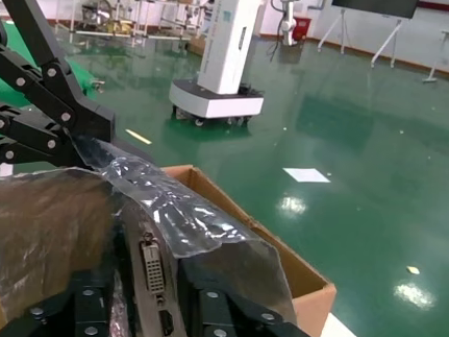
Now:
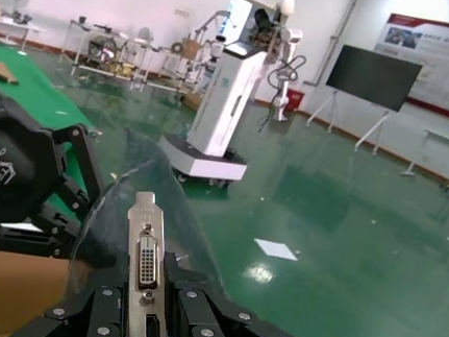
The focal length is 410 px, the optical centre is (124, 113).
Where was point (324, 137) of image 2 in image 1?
[337, 59]
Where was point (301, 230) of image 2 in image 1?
[329, 153]
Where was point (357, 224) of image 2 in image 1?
[386, 138]
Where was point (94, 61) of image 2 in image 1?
[90, 25]
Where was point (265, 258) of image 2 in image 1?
[297, 185]
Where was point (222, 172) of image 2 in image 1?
[239, 109]
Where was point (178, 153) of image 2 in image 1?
[191, 98]
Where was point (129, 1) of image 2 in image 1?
out of view
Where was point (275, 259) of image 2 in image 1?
[307, 184]
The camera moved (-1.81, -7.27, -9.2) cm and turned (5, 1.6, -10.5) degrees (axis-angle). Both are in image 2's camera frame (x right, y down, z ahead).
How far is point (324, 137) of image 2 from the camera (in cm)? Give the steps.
Match in image 1: (337, 59)
Lens distortion: small
Corrected for the turn = (337, 59) rotated by (-5, -1.6, 10.5) degrees = (325, 133)
Disparity in y = 133 - 137 = -4 px, too small to triangulate
Depth by eye ≈ 758.1 cm
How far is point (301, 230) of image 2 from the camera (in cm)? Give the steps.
Match in image 1: (329, 153)
Lens distortion: small
Corrected for the turn = (329, 153) rotated by (-5, -1.6, 10.5) degrees = (304, 225)
Disparity in y = 225 - 230 = -5 px, too small to triangulate
Depth by eye ≈ 322.3 cm
